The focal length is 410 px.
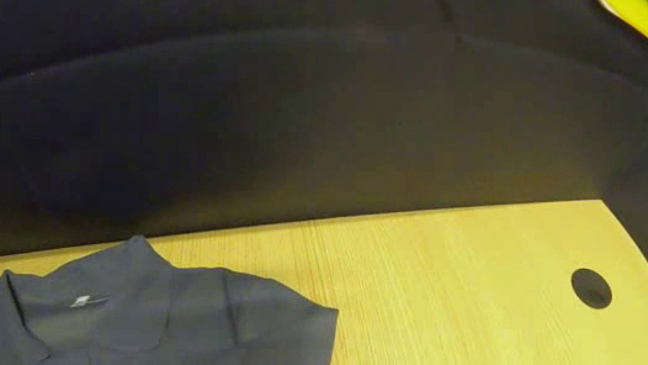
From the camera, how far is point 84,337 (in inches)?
10.69

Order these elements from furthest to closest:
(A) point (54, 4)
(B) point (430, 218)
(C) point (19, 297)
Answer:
(B) point (430, 218) → (C) point (19, 297) → (A) point (54, 4)

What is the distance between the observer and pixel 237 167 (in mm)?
314

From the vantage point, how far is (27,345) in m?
0.250

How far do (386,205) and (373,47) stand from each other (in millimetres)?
199

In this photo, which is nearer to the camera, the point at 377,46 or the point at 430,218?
the point at 377,46

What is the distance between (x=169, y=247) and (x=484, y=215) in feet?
1.155

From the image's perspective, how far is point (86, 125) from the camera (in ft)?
0.775

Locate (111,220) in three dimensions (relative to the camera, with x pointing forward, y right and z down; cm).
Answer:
(33.5, -20.1, 3.6)

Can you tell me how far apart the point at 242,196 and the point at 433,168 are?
180 millimetres

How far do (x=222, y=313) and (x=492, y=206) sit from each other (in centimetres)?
33.4

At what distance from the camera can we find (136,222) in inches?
13.68

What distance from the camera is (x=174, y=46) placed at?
212 millimetres

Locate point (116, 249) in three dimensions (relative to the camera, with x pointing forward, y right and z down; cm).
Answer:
(35.5, -20.9, 7.4)

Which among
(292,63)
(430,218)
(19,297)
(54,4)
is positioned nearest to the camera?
(54,4)

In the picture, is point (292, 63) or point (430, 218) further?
point (430, 218)

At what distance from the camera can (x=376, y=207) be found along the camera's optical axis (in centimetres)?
40.4

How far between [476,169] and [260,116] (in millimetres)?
223

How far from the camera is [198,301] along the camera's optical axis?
1.028 feet

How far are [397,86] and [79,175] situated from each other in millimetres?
258

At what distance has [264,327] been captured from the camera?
0.275 meters

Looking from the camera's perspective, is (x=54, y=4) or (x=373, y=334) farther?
(x=373, y=334)

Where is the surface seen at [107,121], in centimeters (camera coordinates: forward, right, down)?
(23.9, -14.1, -5.3)
